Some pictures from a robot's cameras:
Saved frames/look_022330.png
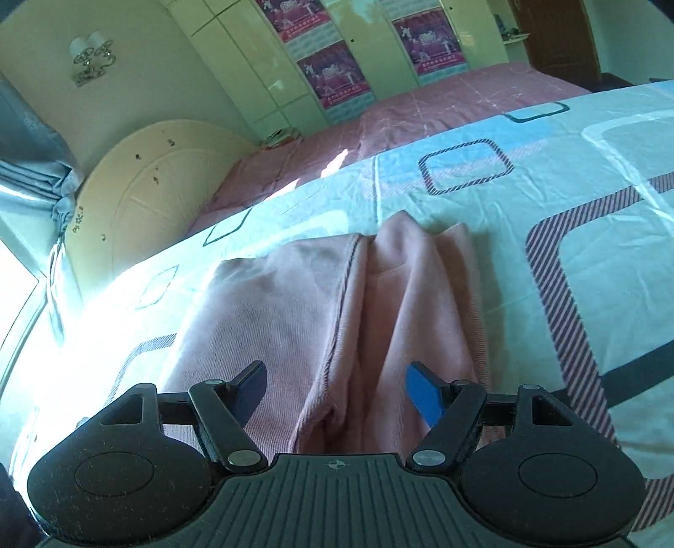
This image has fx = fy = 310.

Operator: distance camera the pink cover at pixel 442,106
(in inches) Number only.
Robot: 43.1
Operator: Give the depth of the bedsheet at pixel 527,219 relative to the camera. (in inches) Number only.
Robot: 9.3
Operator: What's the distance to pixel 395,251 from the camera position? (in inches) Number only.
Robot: 10.3
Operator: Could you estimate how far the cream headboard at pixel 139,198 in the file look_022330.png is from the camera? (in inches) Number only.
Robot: 47.3
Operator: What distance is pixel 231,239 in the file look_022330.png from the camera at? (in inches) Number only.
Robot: 19.6
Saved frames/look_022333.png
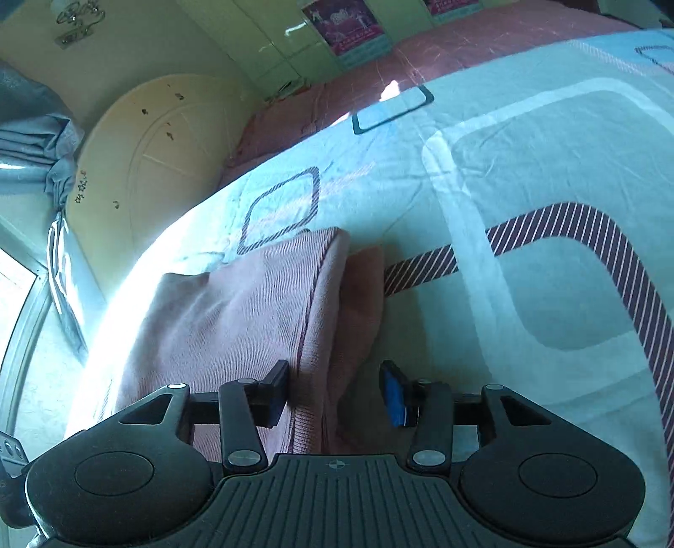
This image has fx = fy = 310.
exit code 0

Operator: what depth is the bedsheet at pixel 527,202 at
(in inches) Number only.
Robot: 7.0
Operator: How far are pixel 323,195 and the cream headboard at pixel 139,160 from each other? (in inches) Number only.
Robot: 38.1
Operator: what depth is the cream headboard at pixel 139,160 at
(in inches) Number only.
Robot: 34.8
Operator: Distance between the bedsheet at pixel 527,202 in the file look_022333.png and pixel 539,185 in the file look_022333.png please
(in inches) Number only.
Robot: 0.8
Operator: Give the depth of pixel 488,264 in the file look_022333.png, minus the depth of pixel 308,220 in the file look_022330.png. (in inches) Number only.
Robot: -9.3
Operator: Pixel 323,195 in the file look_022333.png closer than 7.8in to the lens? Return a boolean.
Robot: False
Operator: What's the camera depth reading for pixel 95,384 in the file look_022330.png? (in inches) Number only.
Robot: 16.7
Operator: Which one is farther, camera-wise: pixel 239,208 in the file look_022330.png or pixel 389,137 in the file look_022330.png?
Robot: pixel 239,208 in the file look_022330.png
